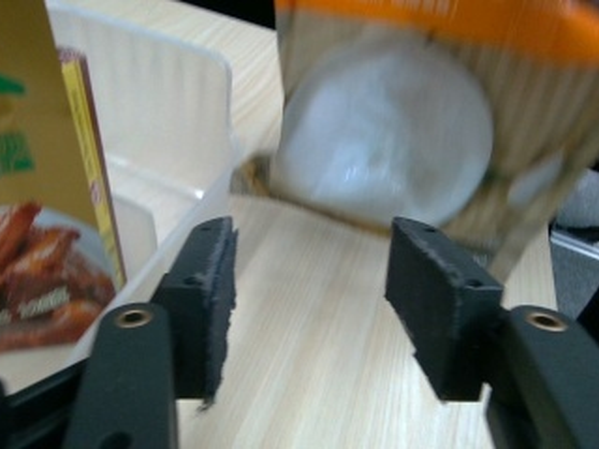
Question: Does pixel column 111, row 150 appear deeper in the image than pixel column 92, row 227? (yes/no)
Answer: Yes

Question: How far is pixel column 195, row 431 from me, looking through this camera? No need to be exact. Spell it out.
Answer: Seventeen centimetres

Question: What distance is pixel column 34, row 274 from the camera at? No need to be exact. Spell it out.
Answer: Fifteen centimetres

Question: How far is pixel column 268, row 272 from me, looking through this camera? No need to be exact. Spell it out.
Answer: Twenty-three centimetres

